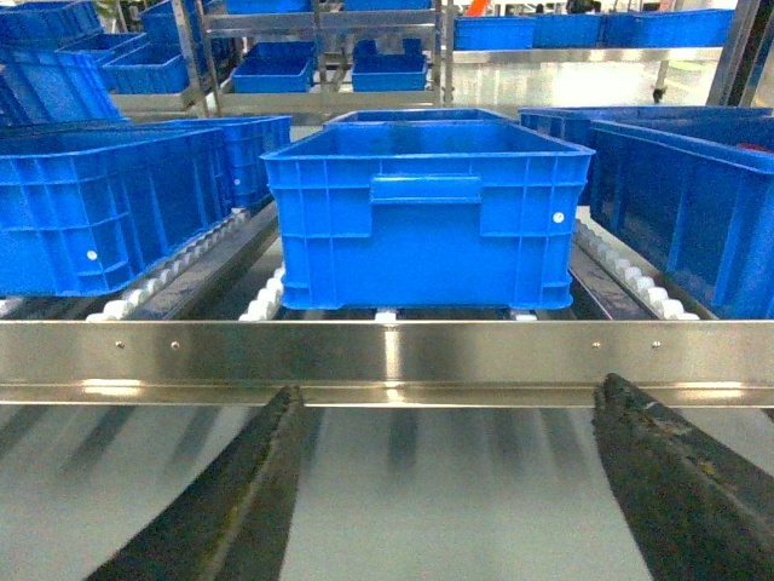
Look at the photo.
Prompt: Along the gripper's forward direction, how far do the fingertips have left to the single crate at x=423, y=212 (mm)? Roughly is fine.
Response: 366

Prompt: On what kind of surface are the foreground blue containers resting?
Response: They are resting on a metal rack fitted with rows of white rollers.

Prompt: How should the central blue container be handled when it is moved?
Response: Grip it firmly and keep it level

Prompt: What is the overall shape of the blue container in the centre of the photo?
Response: Rectangular, open-topped box

